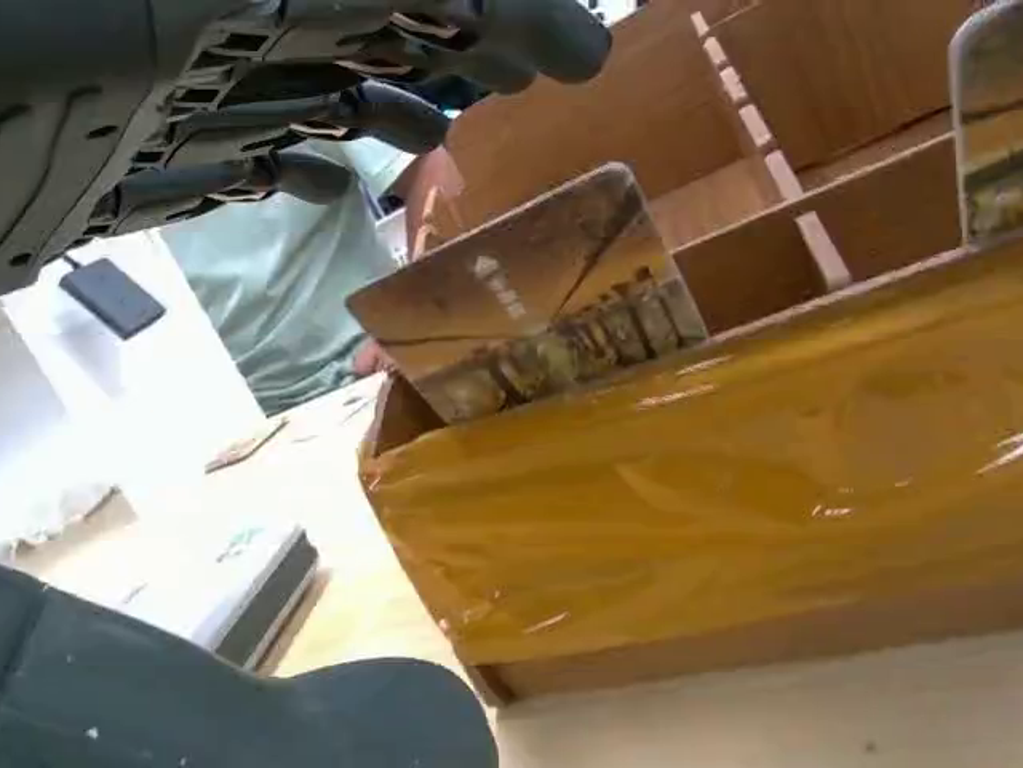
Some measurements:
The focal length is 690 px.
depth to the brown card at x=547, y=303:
0.124 meters
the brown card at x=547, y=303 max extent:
0.054 meters
